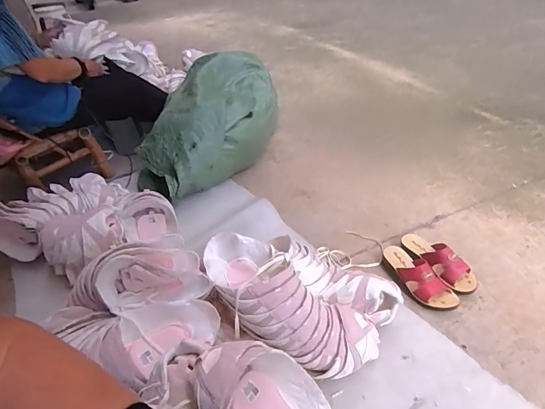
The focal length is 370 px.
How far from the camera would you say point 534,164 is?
138.5 cm

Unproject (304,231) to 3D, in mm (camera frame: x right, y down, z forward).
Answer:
(102, 84, 1163)

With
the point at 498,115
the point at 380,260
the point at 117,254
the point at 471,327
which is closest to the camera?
the point at 117,254

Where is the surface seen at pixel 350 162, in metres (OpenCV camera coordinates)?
(0.307, -0.166, 1.449)

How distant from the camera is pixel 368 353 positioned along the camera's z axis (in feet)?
2.48

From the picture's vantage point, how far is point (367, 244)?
1.12 meters

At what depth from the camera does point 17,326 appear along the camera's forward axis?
11.14 inches

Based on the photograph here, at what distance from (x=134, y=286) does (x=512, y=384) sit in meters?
0.83

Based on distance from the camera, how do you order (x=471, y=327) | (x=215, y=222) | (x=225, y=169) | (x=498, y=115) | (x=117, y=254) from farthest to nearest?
1. (x=498, y=115)
2. (x=225, y=169)
3. (x=215, y=222)
4. (x=471, y=327)
5. (x=117, y=254)

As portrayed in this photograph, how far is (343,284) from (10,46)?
112.4 centimetres

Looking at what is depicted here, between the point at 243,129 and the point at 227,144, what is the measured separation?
86 mm

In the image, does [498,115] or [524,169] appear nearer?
[524,169]

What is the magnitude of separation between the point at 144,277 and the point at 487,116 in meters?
1.63

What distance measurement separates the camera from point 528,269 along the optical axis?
39.17 inches

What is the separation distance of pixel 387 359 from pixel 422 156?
0.90m

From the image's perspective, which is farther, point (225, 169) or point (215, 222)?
point (225, 169)

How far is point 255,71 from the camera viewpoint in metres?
1.53

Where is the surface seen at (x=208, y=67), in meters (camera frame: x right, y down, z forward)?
(-0.263, -0.560, 1.508)

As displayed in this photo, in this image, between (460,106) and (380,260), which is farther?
(460,106)

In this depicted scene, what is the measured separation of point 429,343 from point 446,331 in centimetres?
5.9

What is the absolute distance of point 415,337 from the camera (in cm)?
86.6

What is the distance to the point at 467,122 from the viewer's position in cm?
163.3

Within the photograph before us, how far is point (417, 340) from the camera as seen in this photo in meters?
0.86
